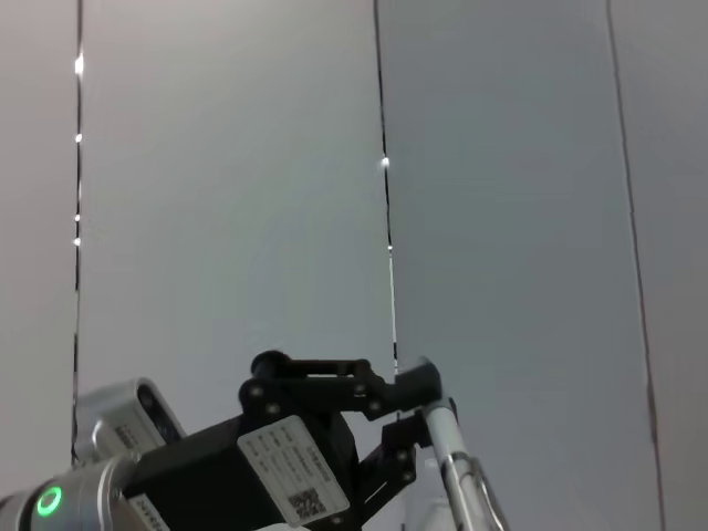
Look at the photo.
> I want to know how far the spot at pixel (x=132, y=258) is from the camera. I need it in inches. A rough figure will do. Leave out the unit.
30
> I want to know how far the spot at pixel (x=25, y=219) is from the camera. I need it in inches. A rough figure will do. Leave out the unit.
29
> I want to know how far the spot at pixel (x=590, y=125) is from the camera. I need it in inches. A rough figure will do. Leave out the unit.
25
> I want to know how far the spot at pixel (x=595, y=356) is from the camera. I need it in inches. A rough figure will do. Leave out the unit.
24
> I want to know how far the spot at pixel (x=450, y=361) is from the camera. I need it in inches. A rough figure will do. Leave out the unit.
31
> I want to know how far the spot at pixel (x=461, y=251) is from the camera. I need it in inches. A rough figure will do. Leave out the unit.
31
